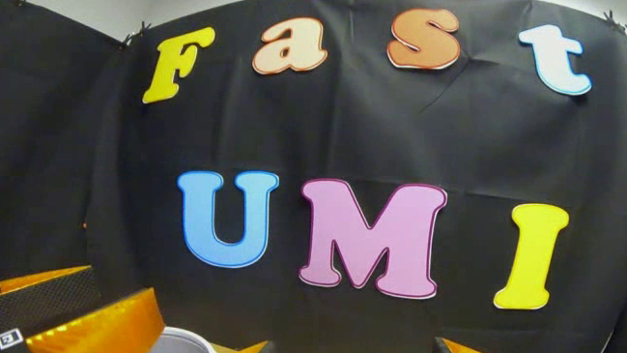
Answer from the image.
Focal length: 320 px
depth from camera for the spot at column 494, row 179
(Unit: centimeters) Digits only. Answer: 39.9
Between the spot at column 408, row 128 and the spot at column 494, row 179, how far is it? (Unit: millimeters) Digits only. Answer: 148
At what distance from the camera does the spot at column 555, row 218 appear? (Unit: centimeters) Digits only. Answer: 36.8
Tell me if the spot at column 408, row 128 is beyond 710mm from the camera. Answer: Nope.
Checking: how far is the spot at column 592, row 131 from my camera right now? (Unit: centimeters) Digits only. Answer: 33.4
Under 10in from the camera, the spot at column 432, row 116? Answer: Nope.
